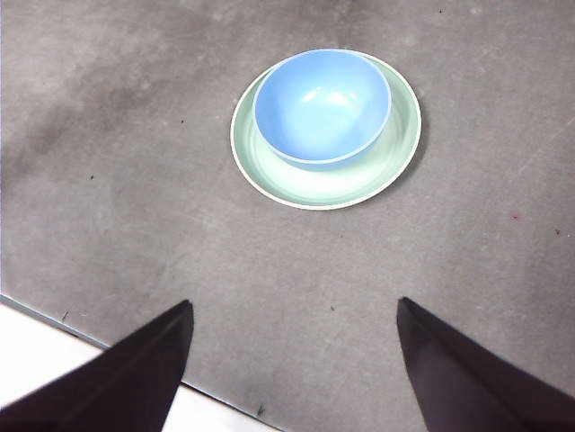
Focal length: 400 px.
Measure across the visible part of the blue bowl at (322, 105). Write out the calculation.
Physical size: about 13.4 cm
Edge pixels: (264, 138), (382, 73)
Size in the image = sqrt((382 - 264)^2 + (138 - 73)^2) = 135 px
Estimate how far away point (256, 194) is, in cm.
43.6
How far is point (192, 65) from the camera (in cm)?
52.2
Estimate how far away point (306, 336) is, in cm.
36.9
